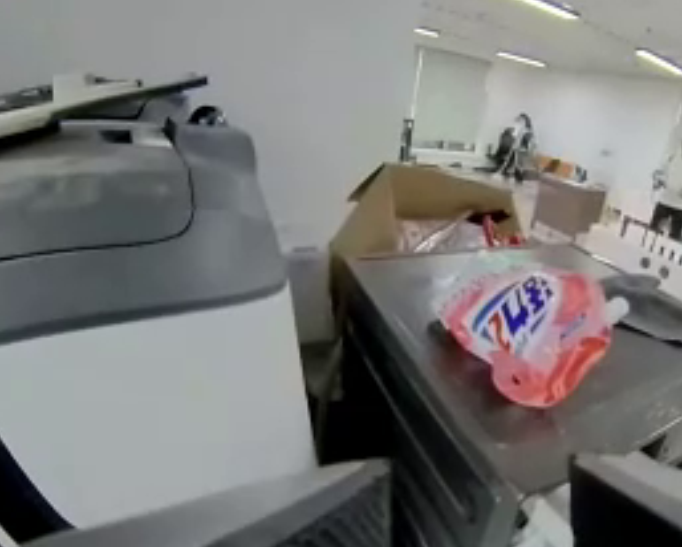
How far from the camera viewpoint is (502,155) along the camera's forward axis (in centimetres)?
505.8

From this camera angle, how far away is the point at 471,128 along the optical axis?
517.3 cm

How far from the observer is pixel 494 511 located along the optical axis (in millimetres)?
327

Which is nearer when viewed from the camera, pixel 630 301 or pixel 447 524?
pixel 447 524

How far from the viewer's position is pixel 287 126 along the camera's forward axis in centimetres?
142.8

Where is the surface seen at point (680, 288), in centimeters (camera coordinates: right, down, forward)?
(259.1, 12.5, 235.0)

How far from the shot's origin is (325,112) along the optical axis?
145.9cm

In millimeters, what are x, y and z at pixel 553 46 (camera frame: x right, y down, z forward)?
(2566, -3058, 4289)

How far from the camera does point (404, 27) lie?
1421mm

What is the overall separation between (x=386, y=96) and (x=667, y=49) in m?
4.50

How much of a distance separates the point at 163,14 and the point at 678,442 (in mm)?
1611

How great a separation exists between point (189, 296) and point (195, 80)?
235 millimetres

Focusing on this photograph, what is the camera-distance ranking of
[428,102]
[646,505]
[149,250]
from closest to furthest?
[646,505] < [149,250] < [428,102]

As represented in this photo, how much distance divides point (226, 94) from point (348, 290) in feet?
3.10

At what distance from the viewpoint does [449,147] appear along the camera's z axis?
5137mm

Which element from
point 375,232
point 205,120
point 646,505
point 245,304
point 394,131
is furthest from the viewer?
point 394,131

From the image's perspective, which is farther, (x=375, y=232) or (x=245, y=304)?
(x=375, y=232)

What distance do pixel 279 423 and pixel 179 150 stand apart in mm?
272

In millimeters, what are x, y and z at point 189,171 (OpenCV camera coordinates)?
(-130, -84, 347)

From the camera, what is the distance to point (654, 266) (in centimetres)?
253.2

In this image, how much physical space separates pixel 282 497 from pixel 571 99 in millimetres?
5980

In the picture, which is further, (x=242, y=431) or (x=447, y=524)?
(x=447, y=524)

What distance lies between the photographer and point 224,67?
4.183 feet
